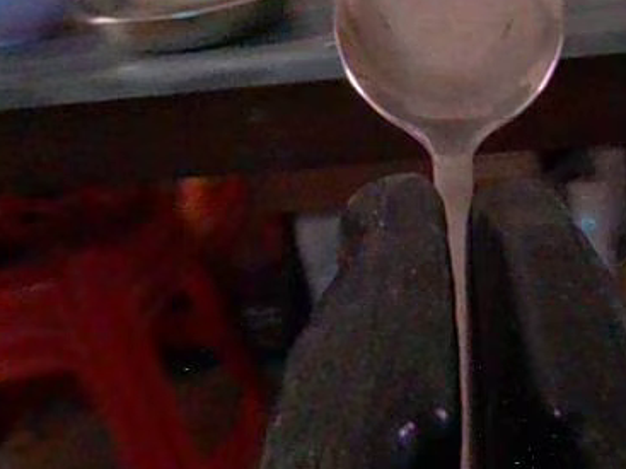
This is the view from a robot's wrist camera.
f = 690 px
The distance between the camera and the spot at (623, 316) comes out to six centimetres.
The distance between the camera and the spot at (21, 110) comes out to forty-seven centimetres.
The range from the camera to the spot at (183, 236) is ninety centimetres.
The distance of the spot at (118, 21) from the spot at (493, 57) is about thirty-seven centimetres.
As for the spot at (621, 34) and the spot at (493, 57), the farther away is the spot at (621, 34).
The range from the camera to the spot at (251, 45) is forty-five centimetres.
